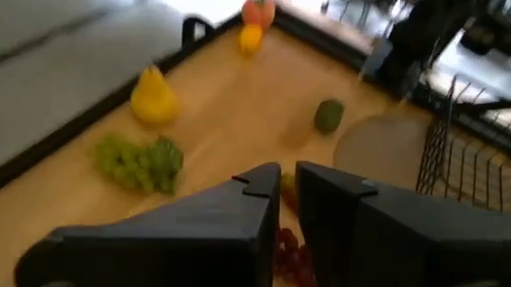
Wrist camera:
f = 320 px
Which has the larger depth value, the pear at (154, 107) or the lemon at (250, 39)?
The lemon.
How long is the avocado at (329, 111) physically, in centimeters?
Roughly 6.8 centimeters.
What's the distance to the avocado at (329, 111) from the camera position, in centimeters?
Roughly 56.5 centimeters.
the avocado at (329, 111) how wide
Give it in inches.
Roughly 1.8 inches.
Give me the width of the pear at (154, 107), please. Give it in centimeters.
Roughly 6.5 centimeters.
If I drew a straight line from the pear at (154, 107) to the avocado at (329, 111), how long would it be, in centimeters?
Roughly 29.9 centimeters.
